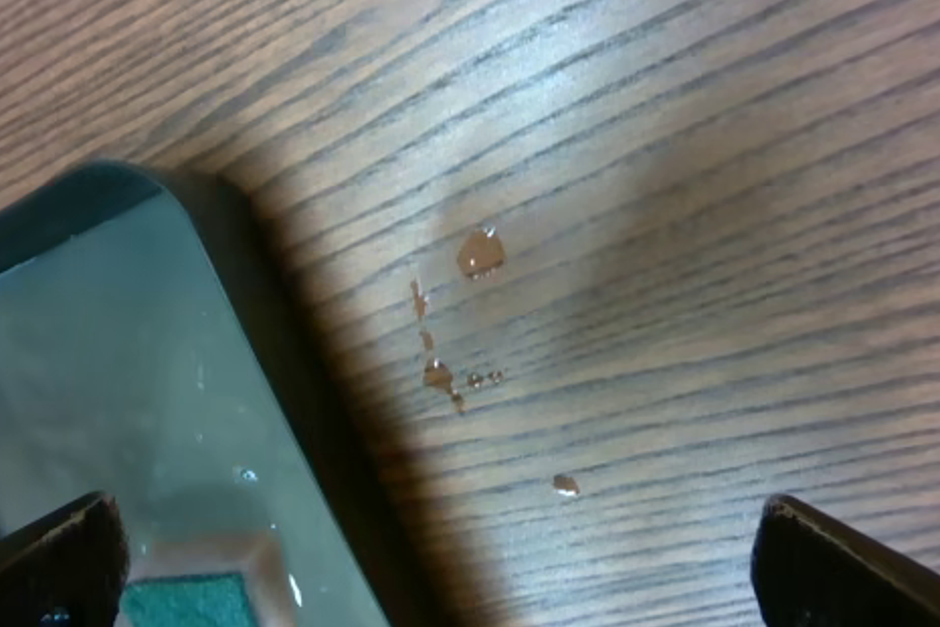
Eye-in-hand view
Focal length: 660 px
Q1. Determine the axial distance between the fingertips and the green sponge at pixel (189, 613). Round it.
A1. 0.08 m

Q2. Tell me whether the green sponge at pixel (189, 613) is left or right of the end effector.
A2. left

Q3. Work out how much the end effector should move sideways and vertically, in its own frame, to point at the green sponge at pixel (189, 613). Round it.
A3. left by 0.08 m, down by 0.12 m

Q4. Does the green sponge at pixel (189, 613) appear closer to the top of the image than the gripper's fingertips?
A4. no

